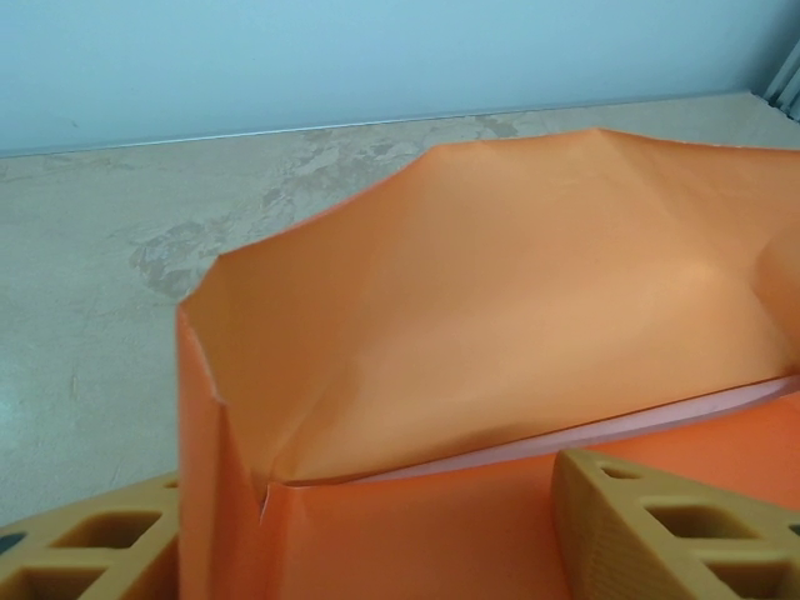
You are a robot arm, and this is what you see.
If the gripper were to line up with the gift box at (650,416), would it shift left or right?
right
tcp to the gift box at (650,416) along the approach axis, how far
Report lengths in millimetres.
roughly 14mm
